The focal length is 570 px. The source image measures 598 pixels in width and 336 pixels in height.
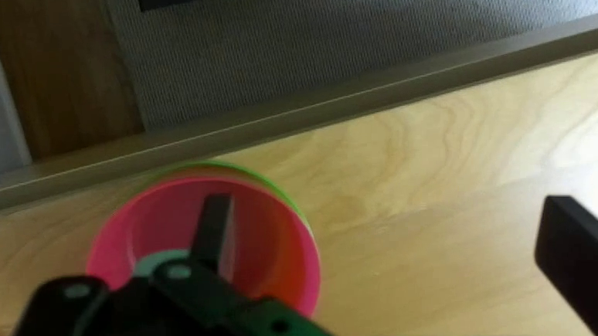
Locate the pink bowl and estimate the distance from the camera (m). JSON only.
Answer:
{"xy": [276, 248], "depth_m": 0.319}

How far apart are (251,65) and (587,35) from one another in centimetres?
74.8

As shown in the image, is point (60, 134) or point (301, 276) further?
point (60, 134)

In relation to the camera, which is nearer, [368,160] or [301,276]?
[301,276]

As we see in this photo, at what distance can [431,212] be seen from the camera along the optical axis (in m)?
0.365

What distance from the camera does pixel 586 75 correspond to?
36.4 cm

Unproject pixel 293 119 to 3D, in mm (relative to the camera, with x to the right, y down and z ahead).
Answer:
(-4, -32, 373)

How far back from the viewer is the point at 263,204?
307mm

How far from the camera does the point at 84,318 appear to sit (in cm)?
9.8

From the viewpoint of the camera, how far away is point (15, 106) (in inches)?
41.66

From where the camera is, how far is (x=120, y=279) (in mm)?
318

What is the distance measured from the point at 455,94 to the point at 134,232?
0.210 m

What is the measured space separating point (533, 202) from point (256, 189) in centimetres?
18.8

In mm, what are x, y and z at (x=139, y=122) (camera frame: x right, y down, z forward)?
(-307, -88, 1077)

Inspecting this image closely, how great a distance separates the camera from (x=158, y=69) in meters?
1.062

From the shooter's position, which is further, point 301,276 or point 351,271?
point 351,271

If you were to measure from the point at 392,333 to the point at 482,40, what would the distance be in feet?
2.864

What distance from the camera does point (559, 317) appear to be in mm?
386
